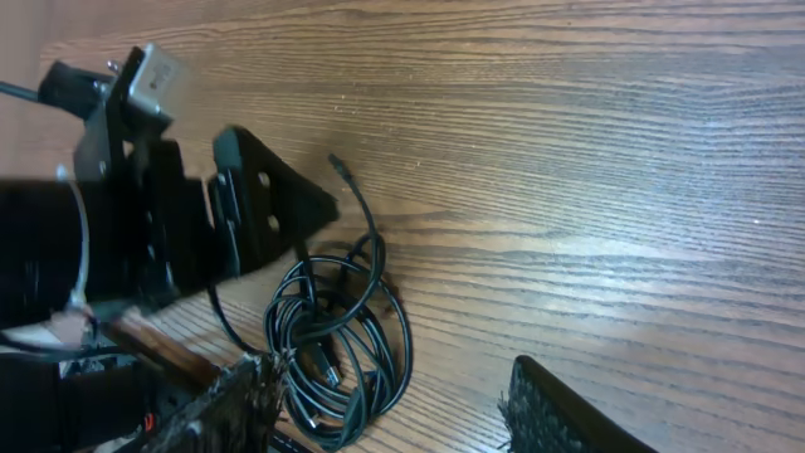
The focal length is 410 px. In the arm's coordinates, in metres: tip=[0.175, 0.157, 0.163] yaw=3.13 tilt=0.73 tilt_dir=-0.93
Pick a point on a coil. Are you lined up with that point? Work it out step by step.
Coil: at (340, 365)
Going straight down, the gripper lands at: (538, 315)
Gap right in the image ≈ -0.149 m
Gap up in the image ≈ -0.046 m
Image right, in the arm's axes = (cos(yaw), sin(yaw)) = (cos(3.13), sin(3.13)) = (-1.000, 0.012)
Image up, in the arm's axes = (-sin(yaw), cos(yaw)) = (-0.012, -1.000)
Move = gap right × image right + gap up × image up = -0.149 × (-1.000, 0.012) + (-0.046) × (-0.012, -1.000) = (0.150, 0.044) m
Target = tip + move = (0.175, 0.157) + (0.150, 0.044) = (0.325, 0.201) m
Length of the move = √(0.150² + 0.044²) = 0.156 m
Lined up (within 0.02 m)? 0.156 ≥ 0.02, so no
